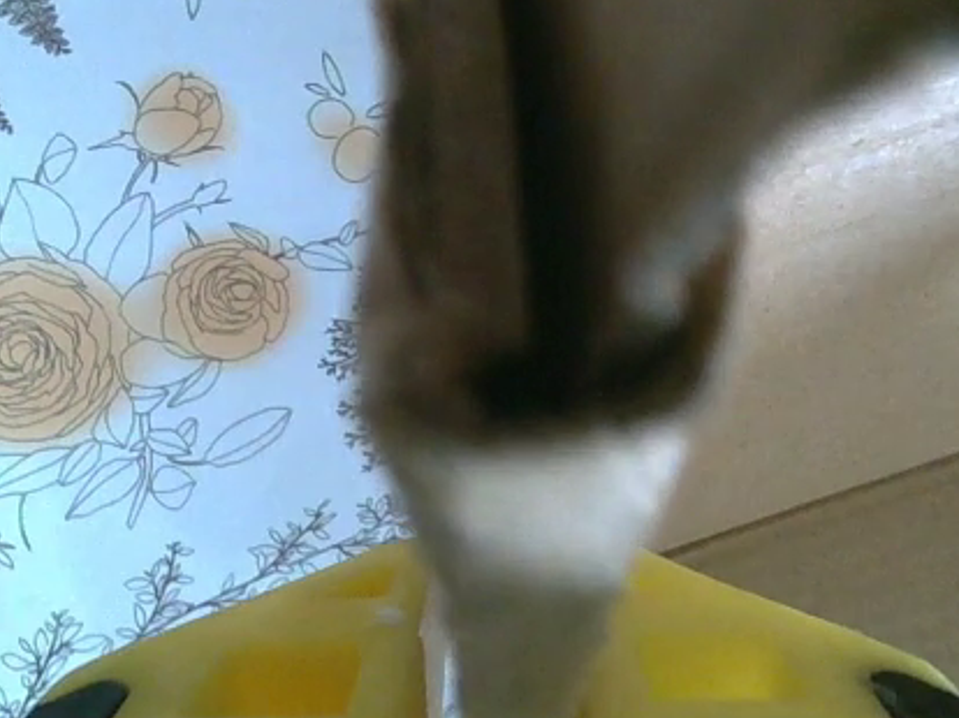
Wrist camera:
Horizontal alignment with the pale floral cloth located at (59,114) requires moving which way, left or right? Left.
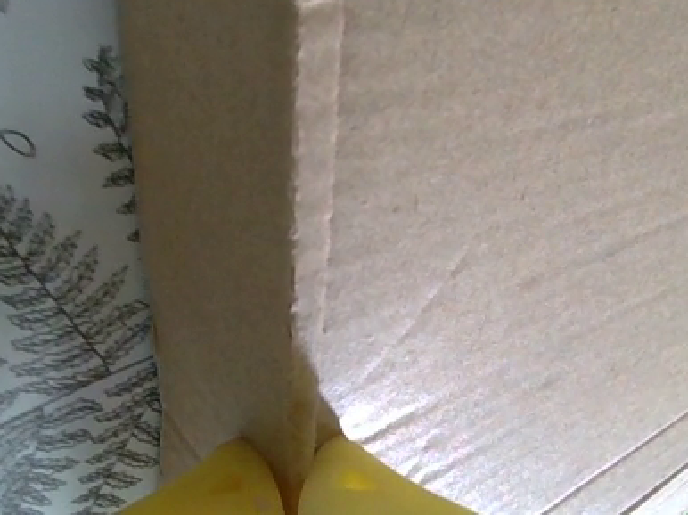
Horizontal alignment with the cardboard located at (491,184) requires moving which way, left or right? Right.
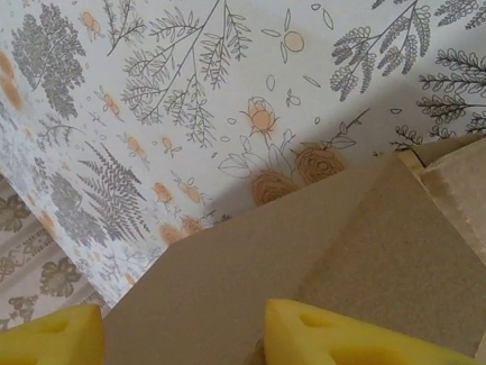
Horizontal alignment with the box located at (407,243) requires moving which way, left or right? Right.
